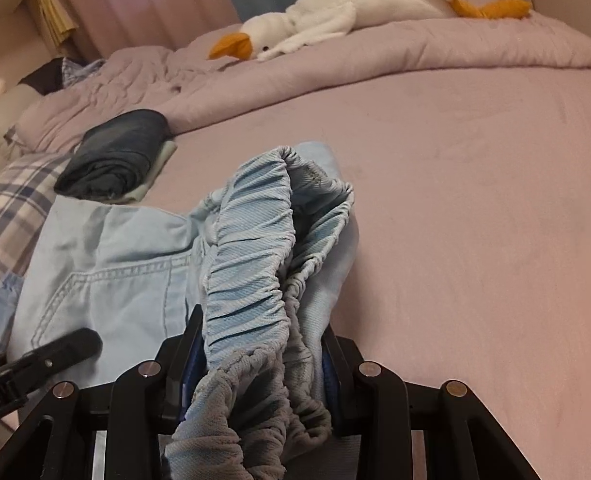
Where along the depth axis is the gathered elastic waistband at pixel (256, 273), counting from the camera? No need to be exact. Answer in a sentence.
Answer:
In this image, the depth of the gathered elastic waistband at pixel (256, 273) is roughly 10 centimetres.
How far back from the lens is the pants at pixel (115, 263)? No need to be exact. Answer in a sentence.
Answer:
The pants at pixel (115, 263) is at a depth of 16 centimetres.
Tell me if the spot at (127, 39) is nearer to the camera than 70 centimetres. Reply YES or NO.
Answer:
NO.
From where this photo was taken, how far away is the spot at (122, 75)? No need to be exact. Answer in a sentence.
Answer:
The camera is separated from the spot at (122, 75) by 89 centimetres.
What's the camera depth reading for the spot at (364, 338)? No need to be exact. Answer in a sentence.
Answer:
From where the picture was taken, the spot at (364, 338) is about 21 centimetres away.
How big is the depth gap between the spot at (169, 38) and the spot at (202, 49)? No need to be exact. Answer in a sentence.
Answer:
Depth-wise, the spot at (169, 38) exceeds the spot at (202, 49) by 20 centimetres.
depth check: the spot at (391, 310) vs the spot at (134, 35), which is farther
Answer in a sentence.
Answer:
For the spot at (391, 310) versus the spot at (134, 35), the deeper object is the spot at (134, 35).
